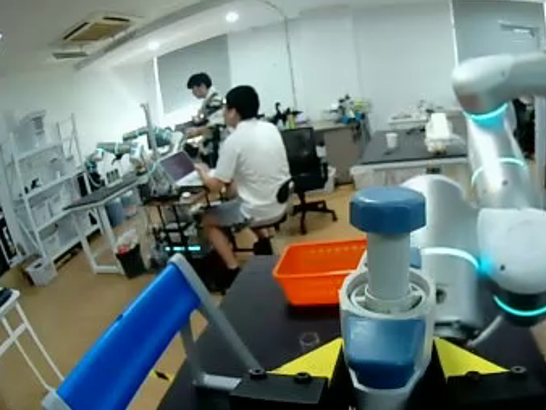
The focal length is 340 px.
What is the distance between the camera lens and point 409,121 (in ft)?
11.146

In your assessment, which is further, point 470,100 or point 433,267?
point 470,100

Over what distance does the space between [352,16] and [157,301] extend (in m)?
5.335

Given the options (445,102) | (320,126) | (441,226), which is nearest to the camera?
(441,226)

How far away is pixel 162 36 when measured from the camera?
14.656ft

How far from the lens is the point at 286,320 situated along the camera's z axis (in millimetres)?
725

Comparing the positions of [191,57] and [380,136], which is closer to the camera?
[380,136]

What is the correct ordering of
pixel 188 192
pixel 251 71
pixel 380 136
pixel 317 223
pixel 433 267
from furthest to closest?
pixel 251 71 → pixel 317 223 → pixel 380 136 → pixel 188 192 → pixel 433 267

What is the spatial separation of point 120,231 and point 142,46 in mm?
2720

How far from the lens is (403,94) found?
478.8cm

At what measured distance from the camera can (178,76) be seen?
5.931 meters

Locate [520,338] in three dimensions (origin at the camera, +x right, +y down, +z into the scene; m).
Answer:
(0.424, 0.246, 0.459)

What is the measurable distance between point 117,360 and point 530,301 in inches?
17.69

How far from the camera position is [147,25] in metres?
3.971

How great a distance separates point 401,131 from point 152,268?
2.616m

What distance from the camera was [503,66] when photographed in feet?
1.472

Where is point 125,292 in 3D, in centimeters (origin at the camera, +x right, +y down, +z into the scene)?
(-134.6, 72.3, 275.8)

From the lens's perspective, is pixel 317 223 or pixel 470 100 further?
pixel 317 223

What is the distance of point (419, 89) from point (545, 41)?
240.0 centimetres

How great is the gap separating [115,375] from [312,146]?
10.808 ft

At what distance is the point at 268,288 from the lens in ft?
2.852

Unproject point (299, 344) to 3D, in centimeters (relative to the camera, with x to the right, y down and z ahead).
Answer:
(4.0, 27.3, 63.9)

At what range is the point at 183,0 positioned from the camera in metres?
3.513
